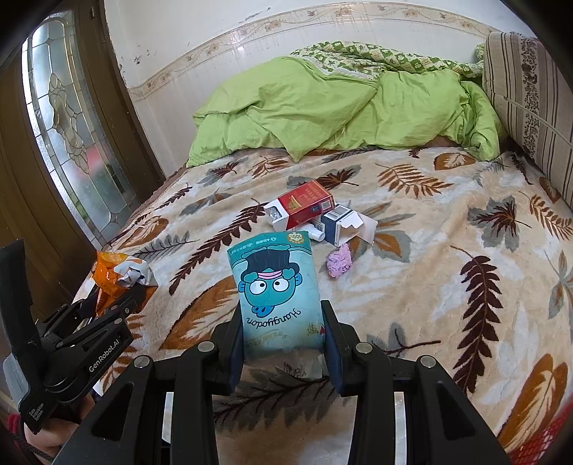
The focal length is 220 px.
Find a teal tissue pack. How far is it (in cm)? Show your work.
Pixel: (271, 265)
Opposite edges: (239, 301), (318, 288)
Apparent size = √((318 − 239)² + (301 − 288)²) = 80 px
Real size ≈ 3.9 cm
Depth = focal length × real size / apparent size = 220 × 3.9 / 80 = 10.7 cm
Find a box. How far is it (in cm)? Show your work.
Pixel: (309, 200)
Opposite edges: (268, 221), (328, 191)
Apparent size = √((328 − 268)² + (221 − 191)²) = 67 px
Real size ≈ 9.2 cm
Depth = focal length × real size / apparent size = 220 × 9.2 / 67 = 30.2 cm
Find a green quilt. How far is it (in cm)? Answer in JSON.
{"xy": [339, 96], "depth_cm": 49.1}
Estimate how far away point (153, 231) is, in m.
0.449
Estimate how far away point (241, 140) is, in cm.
60.0
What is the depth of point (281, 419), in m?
0.139
